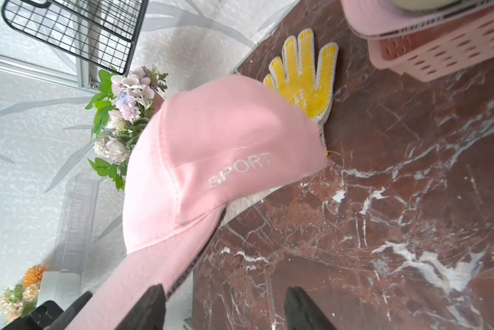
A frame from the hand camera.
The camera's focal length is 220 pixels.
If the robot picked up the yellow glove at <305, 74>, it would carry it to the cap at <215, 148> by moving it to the left in the frame.
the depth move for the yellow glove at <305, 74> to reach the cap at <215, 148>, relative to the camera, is closer
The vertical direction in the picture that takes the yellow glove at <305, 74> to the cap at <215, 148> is down.
